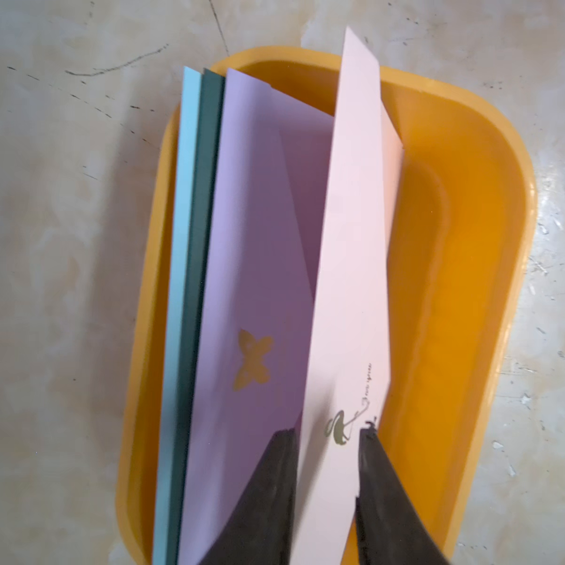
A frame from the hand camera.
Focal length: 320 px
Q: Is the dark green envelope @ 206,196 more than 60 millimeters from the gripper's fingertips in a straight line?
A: yes
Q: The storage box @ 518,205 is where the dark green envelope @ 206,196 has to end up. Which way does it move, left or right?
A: right
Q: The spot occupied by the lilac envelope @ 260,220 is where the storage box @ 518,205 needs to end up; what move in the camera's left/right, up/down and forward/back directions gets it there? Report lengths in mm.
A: 115 millimeters to the left; 7 millimeters down; 8 millimeters back
